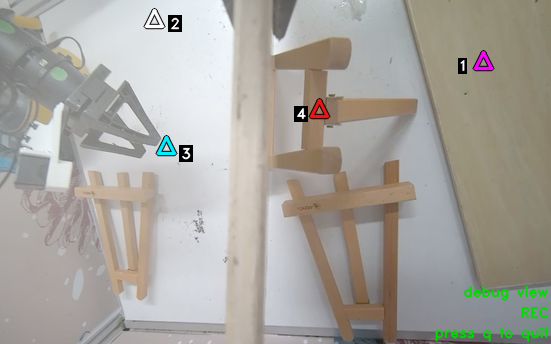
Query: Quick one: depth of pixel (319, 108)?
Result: 20.0 centimeters.
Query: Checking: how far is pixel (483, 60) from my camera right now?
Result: 33.0 centimeters.
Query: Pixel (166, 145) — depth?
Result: 49.5 centimeters.
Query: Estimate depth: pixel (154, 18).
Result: 45.0 centimeters.
